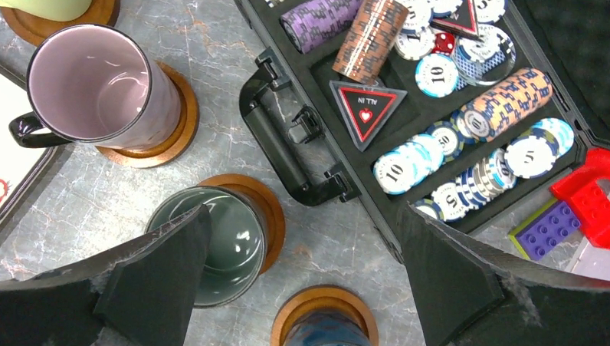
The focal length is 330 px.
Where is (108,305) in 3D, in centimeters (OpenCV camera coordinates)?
(-4.3, 2.9, 7.2)

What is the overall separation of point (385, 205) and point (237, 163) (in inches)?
6.03

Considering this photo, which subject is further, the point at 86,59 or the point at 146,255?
the point at 86,59

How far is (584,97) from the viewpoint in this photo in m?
0.303

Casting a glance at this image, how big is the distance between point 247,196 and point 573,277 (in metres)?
0.283

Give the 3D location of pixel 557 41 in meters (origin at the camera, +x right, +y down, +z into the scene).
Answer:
(0.233, -0.122, 0.302)

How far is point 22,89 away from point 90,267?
34.5 centimetres

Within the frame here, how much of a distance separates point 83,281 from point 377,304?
32.5cm

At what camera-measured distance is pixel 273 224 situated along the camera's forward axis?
33.2 cm

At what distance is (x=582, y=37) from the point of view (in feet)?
0.949

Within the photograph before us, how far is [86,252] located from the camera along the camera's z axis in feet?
1.085

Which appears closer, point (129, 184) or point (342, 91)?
point (342, 91)

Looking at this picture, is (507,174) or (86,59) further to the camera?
(507,174)

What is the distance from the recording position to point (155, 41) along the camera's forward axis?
0.343m

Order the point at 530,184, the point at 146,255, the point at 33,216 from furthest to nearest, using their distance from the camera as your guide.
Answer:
the point at 33,216
the point at 530,184
the point at 146,255

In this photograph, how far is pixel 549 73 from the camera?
0.309 m

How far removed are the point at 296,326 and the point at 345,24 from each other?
27.9 centimetres

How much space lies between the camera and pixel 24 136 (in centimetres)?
25.4

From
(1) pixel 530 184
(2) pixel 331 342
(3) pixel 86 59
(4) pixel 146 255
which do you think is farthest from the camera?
(1) pixel 530 184

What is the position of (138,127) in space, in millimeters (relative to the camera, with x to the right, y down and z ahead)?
(-128, -35, 254)

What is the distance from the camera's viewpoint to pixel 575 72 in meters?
0.302

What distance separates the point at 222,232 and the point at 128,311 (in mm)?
250

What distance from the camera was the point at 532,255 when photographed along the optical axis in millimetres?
338
